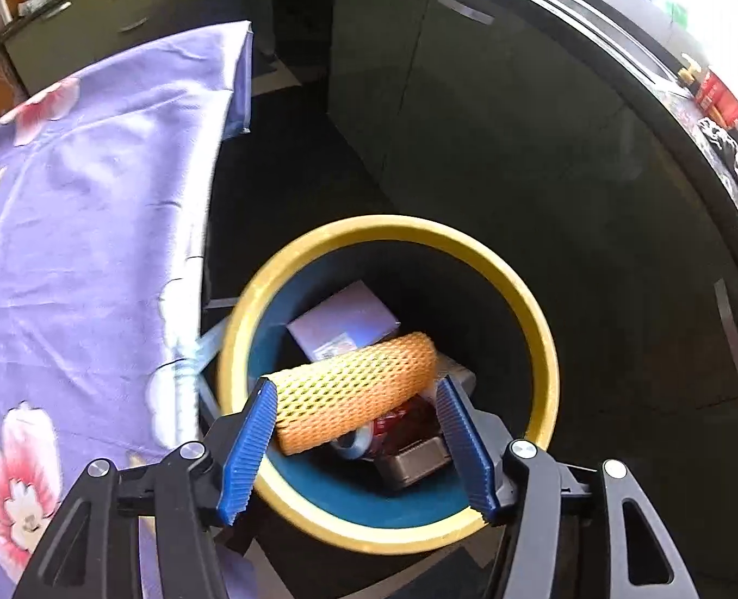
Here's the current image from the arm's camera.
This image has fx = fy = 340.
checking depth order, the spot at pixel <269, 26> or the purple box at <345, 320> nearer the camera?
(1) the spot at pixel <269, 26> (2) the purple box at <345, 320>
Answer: 2
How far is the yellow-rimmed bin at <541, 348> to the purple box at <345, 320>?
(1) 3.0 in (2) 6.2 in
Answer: 2
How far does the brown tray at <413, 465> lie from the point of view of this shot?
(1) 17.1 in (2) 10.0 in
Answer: 2
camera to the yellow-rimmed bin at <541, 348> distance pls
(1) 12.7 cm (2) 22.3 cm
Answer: 2
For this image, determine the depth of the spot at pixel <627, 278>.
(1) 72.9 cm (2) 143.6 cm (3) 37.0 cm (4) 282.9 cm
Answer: 3
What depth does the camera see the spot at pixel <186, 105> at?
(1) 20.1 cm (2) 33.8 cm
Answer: 1
